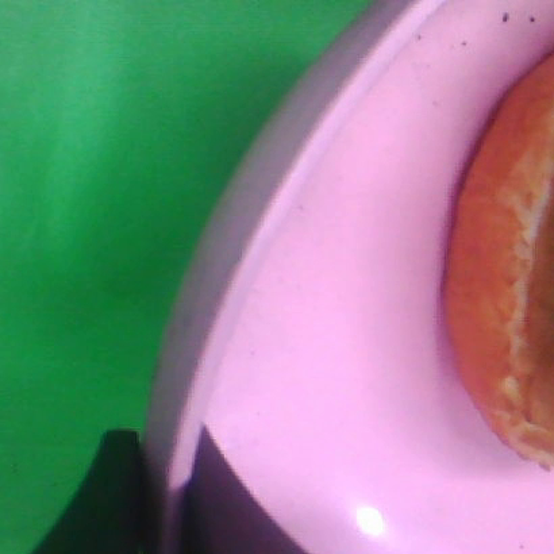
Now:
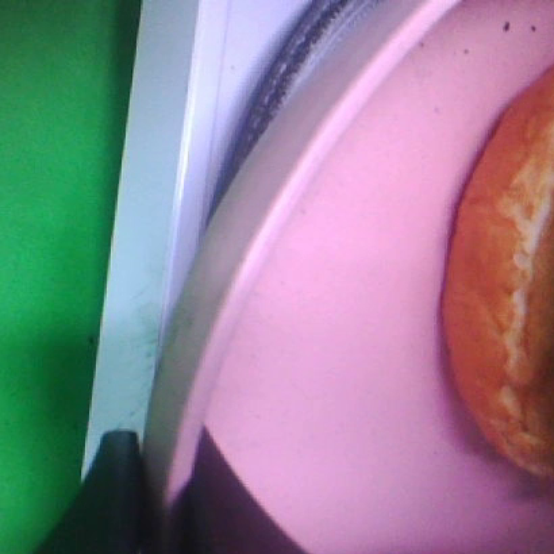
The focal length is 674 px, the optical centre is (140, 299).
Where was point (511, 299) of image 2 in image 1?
moved
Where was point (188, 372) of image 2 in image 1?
moved
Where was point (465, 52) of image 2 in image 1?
moved
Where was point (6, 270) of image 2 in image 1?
out of view
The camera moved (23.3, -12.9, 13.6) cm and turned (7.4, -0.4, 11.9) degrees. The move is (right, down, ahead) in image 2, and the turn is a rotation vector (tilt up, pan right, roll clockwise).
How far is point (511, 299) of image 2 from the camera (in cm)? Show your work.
Same point in image 1: it moved, so can't triangulate
Depth ≈ 12.7 cm
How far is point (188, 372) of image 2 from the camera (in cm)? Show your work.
Same point in image 1: it moved, so can't triangulate
Depth ≈ 9.2 cm
